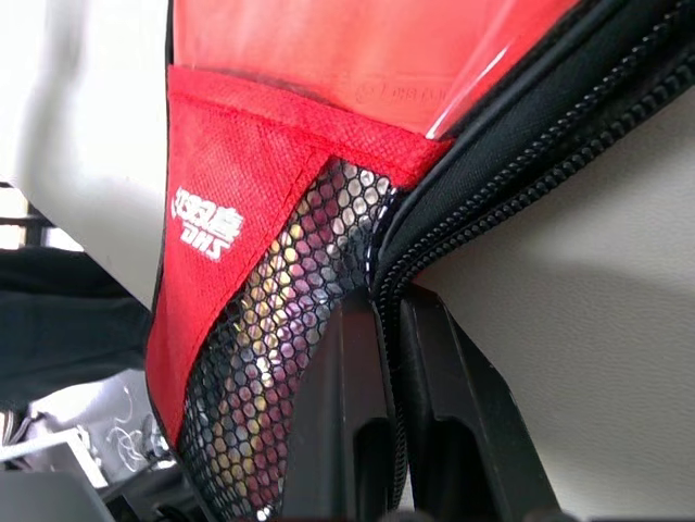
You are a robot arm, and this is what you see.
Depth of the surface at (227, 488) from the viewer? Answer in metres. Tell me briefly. Looks like 0.117 metres.
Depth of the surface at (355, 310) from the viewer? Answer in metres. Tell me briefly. Looks like 0.080 metres.
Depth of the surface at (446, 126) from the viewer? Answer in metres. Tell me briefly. Looks like 0.075 metres.
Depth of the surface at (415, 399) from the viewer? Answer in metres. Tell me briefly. Looks like 0.066 metres.
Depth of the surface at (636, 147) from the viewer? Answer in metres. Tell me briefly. Looks like 0.078 metres.
